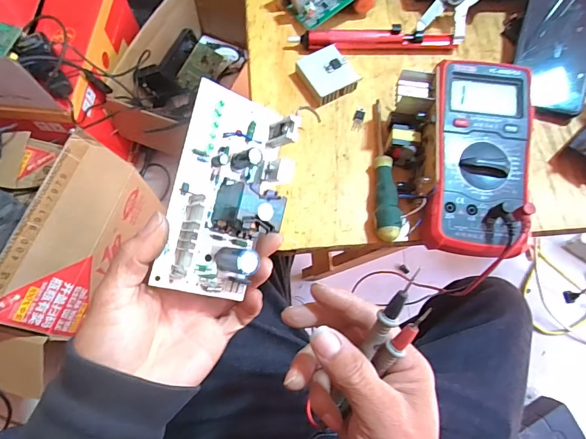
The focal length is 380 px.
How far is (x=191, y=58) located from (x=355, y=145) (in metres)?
0.79

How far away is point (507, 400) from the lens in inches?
17.82

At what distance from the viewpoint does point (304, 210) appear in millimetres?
375

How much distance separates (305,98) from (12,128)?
0.55 metres

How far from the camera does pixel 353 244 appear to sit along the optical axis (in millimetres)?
361

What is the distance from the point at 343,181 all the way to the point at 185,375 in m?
0.23

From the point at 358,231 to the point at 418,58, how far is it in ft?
0.72

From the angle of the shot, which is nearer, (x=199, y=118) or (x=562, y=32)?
(x=199, y=118)

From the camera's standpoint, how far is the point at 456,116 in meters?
0.35

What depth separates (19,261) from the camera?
55.3 cm

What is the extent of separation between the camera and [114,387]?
0.23 metres

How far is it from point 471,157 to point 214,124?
226mm

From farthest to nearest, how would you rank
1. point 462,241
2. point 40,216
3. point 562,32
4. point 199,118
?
point 40,216 → point 562,32 → point 462,241 → point 199,118

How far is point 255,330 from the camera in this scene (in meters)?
0.40

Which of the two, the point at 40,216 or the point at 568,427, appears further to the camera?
the point at 568,427

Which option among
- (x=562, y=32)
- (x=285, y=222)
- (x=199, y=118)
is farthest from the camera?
(x=562, y=32)

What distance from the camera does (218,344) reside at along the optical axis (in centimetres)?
28.9

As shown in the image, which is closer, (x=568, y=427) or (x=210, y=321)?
(x=210, y=321)

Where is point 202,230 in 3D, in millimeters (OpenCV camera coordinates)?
(-64, 9, 272)

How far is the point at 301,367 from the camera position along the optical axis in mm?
262

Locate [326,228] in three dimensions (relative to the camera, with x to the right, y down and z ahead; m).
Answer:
(0.032, 0.009, 0.368)

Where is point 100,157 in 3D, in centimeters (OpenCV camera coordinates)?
(-31.3, -10.0, 63.4)

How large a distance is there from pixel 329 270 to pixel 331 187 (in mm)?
430
